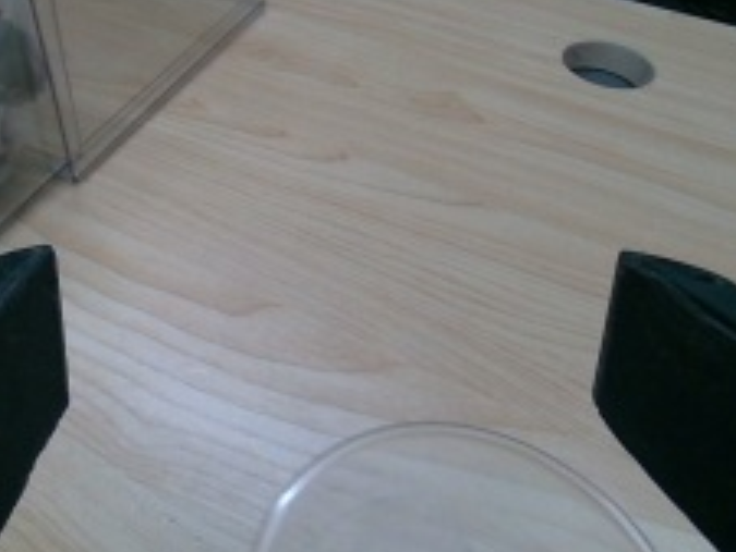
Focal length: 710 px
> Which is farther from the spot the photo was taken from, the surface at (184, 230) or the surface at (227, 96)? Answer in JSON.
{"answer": "surface at (227, 96)"}
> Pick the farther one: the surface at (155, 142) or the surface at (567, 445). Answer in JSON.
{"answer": "surface at (155, 142)"}
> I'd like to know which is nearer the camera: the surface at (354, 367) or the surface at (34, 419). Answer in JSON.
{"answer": "surface at (34, 419)"}
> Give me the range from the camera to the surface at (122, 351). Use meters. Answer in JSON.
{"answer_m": 0.247}
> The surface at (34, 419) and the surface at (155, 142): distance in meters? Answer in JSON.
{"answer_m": 0.266}
